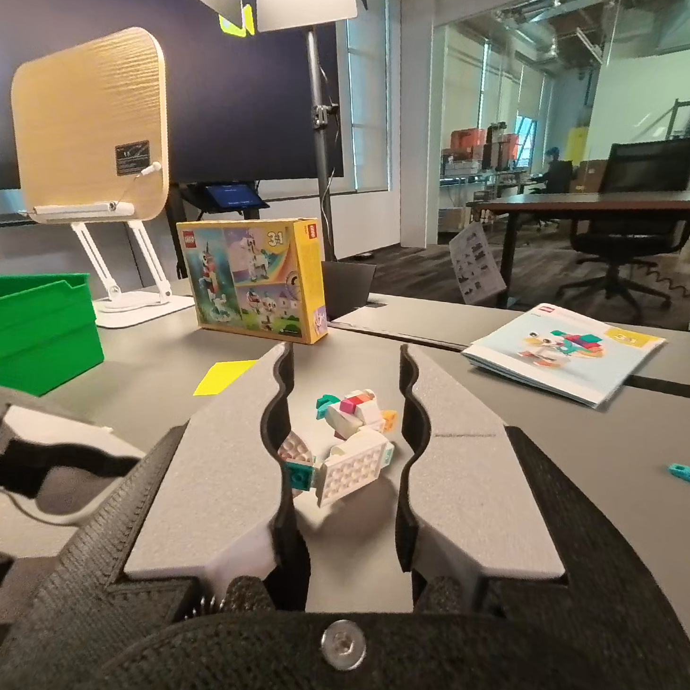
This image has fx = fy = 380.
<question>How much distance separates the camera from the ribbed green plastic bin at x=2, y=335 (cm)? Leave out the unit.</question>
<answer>35.1</answer>
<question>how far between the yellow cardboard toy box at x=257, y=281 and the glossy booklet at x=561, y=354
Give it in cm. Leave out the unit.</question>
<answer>34.5</answer>
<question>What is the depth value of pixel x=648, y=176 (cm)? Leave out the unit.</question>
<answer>250.1</answer>
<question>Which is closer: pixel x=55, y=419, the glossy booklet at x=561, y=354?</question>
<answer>pixel x=55, y=419</answer>
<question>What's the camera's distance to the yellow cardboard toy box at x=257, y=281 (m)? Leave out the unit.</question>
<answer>0.475</answer>
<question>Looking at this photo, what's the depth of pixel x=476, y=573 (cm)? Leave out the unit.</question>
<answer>5.9</answer>
